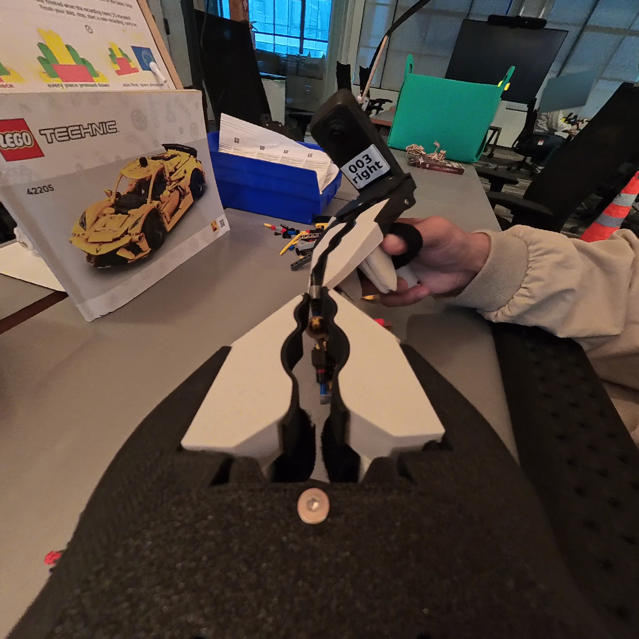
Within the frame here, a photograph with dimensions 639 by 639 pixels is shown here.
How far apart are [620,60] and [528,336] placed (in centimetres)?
729.7

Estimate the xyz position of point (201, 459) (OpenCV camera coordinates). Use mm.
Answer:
(-27, 32, 61)

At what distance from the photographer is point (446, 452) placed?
0.206 feet

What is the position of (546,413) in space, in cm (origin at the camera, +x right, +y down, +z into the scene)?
(20.8, 8.6, 24.6)

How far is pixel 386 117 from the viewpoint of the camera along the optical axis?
2468mm

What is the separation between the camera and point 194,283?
362 millimetres

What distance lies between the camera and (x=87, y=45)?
28.9 centimetres

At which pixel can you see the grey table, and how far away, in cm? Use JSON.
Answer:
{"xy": [104, 380], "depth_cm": 24.5}

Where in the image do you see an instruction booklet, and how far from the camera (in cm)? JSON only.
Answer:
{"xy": [114, 193], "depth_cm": 28.1}

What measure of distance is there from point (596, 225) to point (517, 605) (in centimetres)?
235.8

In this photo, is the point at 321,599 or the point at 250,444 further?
the point at 250,444

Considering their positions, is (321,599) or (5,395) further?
(5,395)

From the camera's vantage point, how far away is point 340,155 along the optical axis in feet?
0.828

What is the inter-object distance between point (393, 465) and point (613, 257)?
384 mm

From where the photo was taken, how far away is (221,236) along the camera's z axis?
46.4 centimetres

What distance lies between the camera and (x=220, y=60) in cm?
111.2

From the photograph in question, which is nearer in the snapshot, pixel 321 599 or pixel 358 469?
pixel 321 599

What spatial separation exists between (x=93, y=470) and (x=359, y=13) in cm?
754.8

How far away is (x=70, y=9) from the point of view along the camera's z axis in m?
0.275
